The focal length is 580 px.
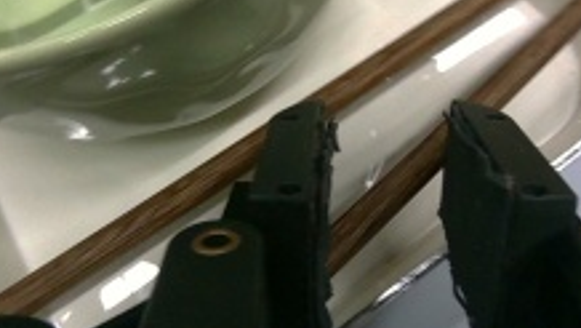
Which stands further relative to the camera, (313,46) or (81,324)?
(313,46)

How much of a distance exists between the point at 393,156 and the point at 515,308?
0.061m

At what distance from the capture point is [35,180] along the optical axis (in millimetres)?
145

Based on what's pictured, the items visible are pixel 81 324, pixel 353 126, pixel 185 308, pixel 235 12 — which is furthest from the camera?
pixel 353 126

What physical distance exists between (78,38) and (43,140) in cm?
8.4

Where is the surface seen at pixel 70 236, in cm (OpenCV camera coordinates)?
(-5.0, 1.6, 13.8)

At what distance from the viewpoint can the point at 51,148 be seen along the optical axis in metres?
0.149

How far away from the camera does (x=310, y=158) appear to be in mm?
84

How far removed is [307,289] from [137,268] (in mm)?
53

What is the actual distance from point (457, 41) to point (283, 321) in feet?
0.296

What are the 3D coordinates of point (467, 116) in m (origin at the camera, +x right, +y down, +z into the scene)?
(0.029, -0.008, 0.092)

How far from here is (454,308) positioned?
118mm

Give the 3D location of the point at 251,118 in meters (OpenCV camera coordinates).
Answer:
(-0.009, -0.011, 0.141)

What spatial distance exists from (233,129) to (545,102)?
0.074m

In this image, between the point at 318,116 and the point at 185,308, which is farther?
the point at 318,116

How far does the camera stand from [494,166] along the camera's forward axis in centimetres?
7.8

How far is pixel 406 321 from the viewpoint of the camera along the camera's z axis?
119 millimetres

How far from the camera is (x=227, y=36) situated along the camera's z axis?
0.292 ft

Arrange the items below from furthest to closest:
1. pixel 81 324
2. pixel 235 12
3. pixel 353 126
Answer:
pixel 353 126
pixel 81 324
pixel 235 12

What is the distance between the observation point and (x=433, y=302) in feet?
0.391

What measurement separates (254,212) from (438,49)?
0.273 feet

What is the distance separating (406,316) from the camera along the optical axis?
119 millimetres

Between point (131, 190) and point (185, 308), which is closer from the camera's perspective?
point (185, 308)
